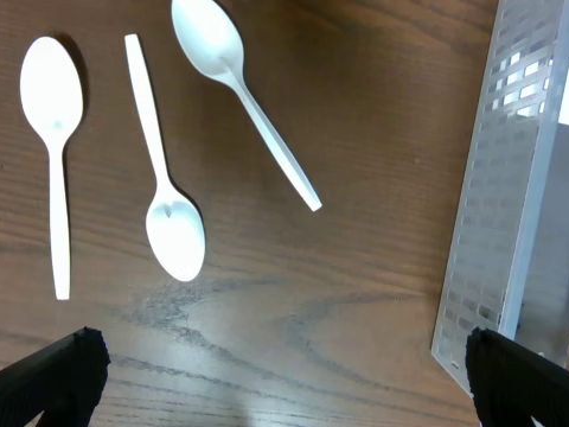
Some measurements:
depth at point 497,68	27 centimetres.
sensor-to-point 384,291 distance	28 centimetres.
point 104,392 range from camera	26 centimetres.
depth reading for point 467,78	28 centimetres.
point 456,243 camera depth	28 centimetres.
point 337,99 depth from viewpoint	27 centimetres.
point 154,344 z-depth	27 centimetres.
